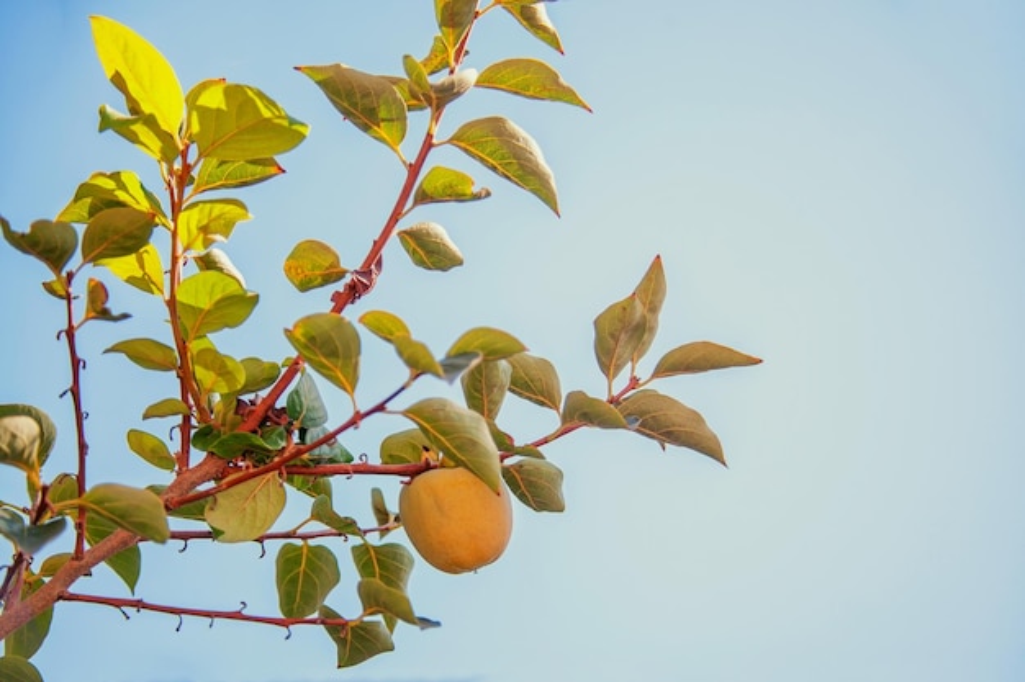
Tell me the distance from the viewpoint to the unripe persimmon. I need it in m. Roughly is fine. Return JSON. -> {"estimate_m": 1.03}
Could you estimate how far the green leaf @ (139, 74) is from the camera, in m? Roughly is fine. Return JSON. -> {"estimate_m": 1.00}
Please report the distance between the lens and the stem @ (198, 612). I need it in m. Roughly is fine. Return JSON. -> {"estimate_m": 1.00}
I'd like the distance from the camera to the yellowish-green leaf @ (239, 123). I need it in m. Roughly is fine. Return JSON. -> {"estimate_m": 1.00}
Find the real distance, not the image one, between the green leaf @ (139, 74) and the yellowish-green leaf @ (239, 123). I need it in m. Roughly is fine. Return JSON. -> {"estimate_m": 0.07}
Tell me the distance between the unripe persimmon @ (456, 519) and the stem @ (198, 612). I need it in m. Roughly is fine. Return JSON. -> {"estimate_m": 0.16}
